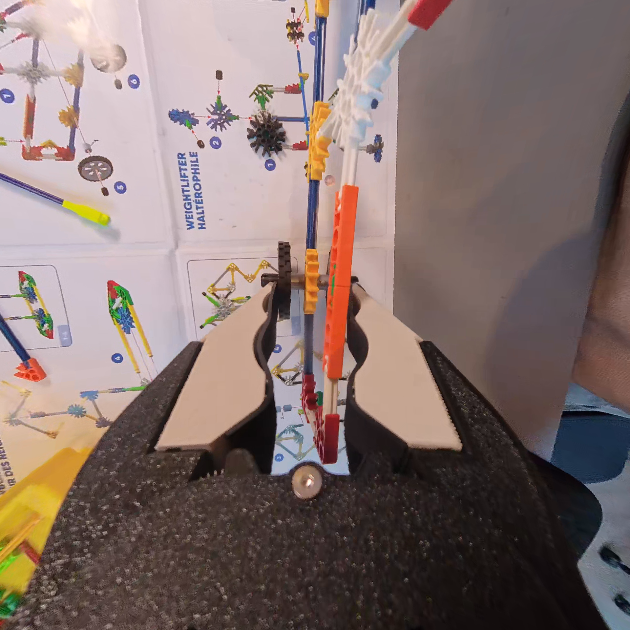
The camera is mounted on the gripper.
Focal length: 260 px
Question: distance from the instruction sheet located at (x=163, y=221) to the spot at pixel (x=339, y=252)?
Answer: Roughly 125 mm.

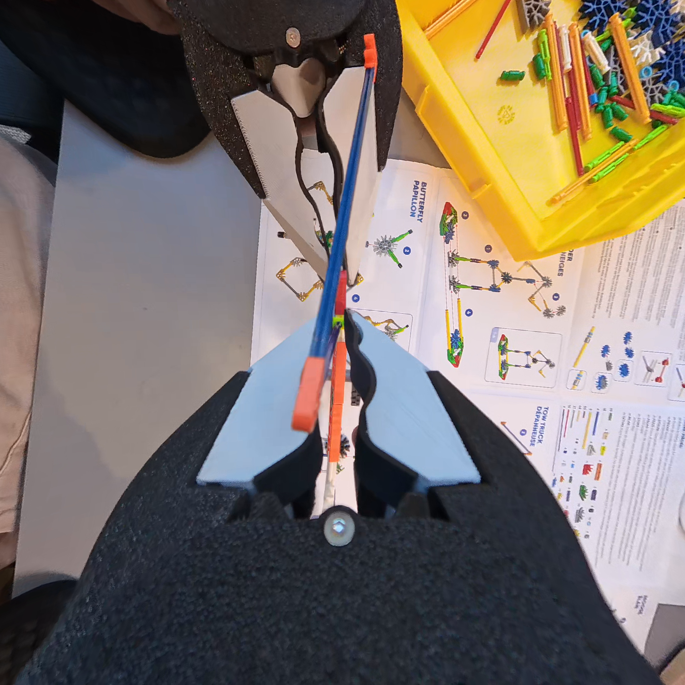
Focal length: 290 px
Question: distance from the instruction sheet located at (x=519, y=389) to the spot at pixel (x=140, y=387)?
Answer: Roughly 340 mm.

